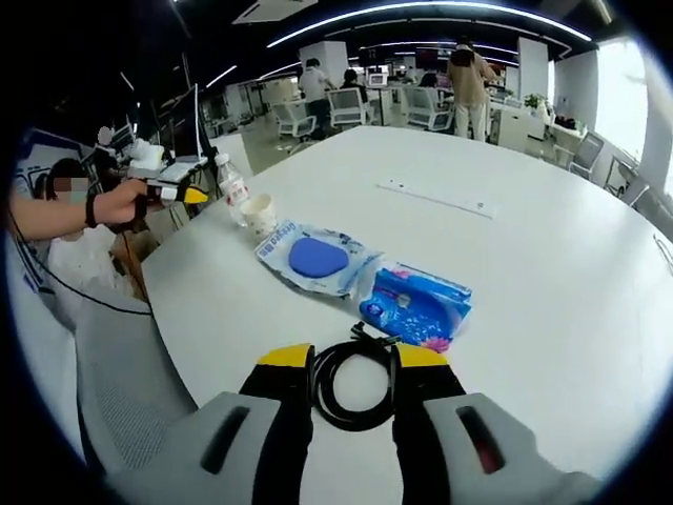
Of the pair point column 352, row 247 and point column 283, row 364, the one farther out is point column 352, row 247.
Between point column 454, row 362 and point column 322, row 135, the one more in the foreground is point column 454, row 362.
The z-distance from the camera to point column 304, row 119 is two thousand seven hundred fifty-five millimetres.
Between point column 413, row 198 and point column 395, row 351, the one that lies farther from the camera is point column 413, row 198.
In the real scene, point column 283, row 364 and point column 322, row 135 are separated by three thousand four hundred fifty millimetres, point to point.
